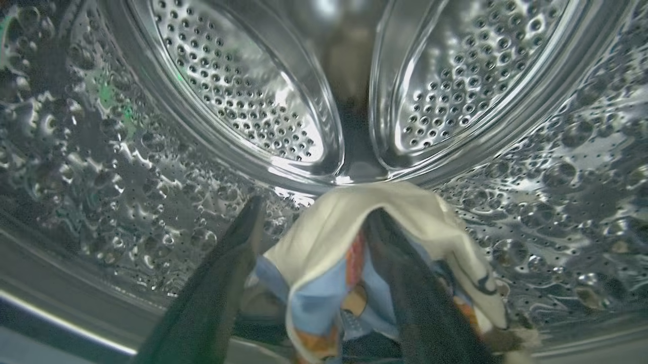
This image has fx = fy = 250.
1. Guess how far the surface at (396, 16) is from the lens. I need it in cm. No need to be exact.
25 centimetres
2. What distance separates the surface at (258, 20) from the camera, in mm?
282 millimetres
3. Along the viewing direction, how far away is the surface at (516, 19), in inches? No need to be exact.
9 inches
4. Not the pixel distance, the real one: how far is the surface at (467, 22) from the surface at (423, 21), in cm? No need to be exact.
5 centimetres
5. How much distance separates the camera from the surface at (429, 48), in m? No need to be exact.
0.28 metres
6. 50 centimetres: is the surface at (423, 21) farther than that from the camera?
No
